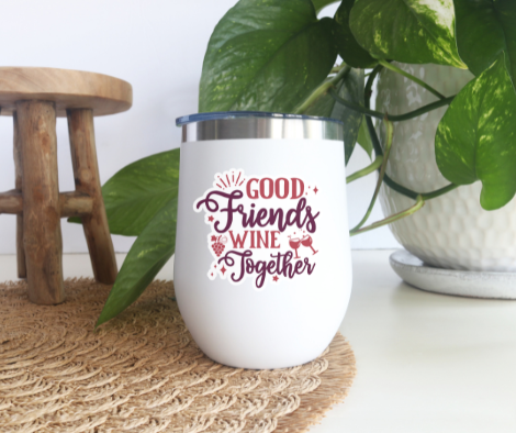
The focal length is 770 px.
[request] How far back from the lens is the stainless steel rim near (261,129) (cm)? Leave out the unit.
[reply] 32.7
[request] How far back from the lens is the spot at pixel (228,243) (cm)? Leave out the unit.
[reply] 33.4
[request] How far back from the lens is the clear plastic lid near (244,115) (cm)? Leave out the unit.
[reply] 32.6
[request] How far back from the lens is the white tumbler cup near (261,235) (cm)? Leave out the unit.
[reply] 33.2
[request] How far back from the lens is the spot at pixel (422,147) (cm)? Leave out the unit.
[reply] 45.9
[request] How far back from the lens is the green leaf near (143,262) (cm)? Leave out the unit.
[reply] 39.3
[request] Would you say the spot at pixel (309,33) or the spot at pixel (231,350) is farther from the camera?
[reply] spot at pixel (309,33)
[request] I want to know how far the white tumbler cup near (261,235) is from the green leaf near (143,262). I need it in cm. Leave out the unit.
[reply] 8.7
